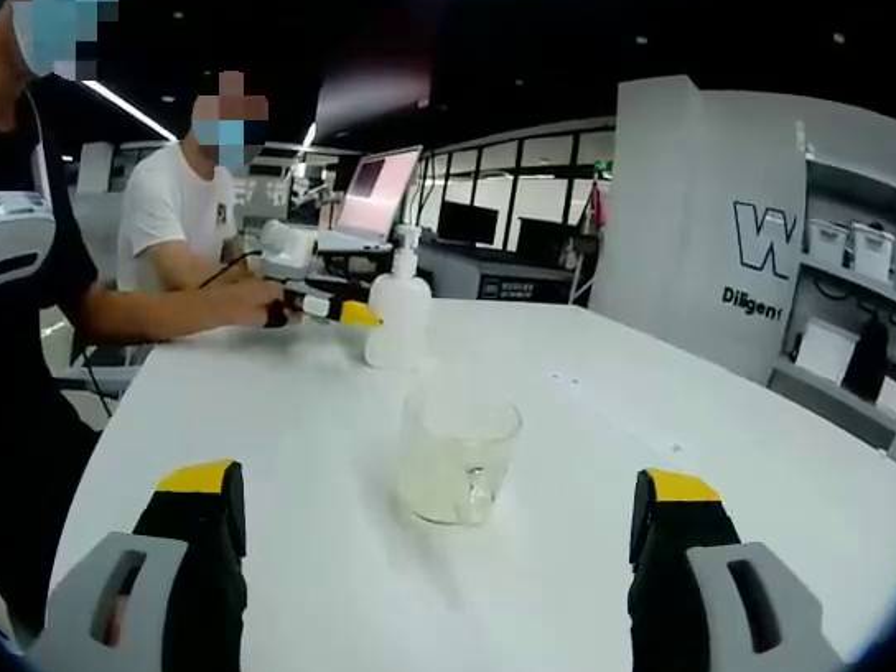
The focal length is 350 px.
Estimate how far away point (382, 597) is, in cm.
14.3
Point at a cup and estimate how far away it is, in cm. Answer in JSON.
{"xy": [440, 462], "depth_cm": 19.3}
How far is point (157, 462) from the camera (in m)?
0.190
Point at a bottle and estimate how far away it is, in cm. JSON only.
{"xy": [401, 297], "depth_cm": 44.3}
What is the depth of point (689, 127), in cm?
177.8
